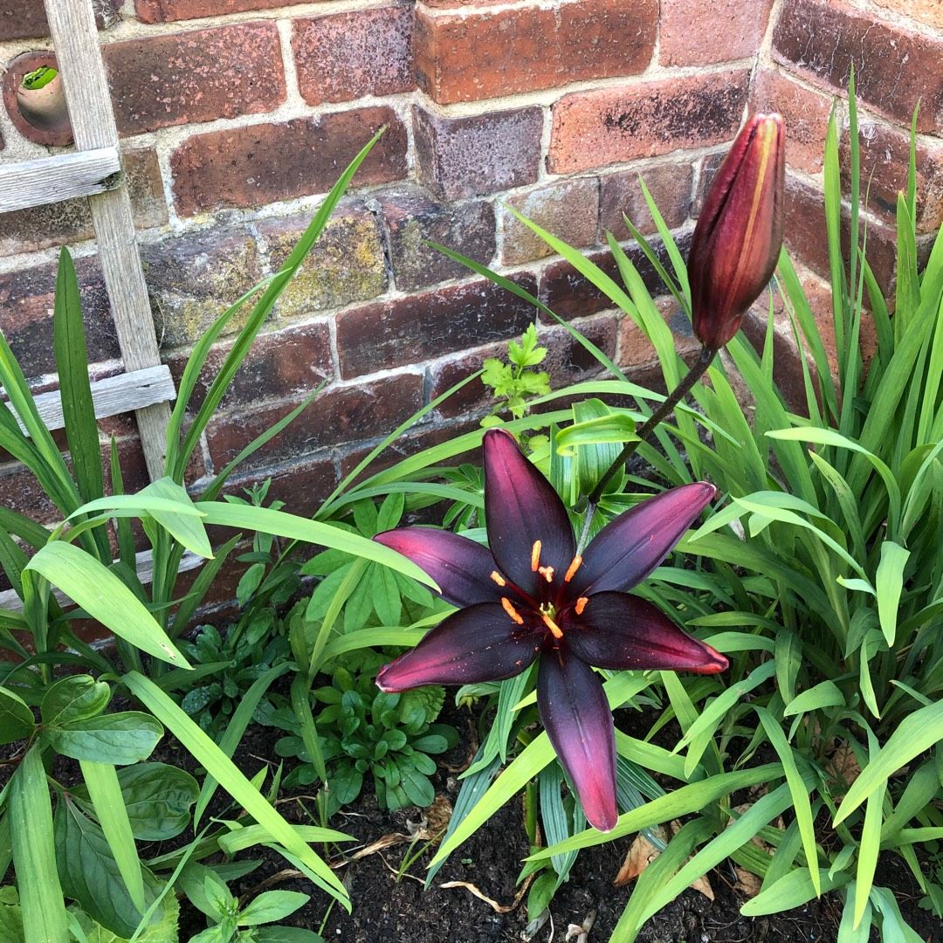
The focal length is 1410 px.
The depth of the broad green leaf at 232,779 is 73.7 cm.
